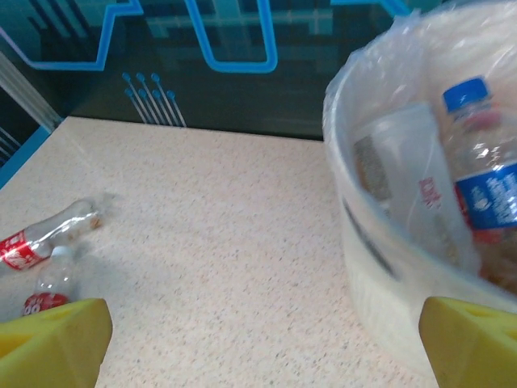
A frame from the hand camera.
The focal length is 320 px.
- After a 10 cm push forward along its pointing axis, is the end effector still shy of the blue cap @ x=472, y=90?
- Yes
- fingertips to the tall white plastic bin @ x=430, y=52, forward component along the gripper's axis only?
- 23.0 cm ahead.
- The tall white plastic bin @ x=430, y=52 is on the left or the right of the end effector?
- That's right.
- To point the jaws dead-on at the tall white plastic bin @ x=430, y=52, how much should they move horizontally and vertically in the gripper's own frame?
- It's 14.5 cm right and 6.4 cm up.
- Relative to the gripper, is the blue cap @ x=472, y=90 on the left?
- No
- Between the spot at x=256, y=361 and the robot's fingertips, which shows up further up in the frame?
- In the frame, the robot's fingertips appear further up.
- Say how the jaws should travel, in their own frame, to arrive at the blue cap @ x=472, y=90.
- The gripper should go 16.2 cm right, 3.9 cm up and 18.6 cm forward.
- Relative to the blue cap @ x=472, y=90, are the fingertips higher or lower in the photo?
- The fingertips are lower in the photo.
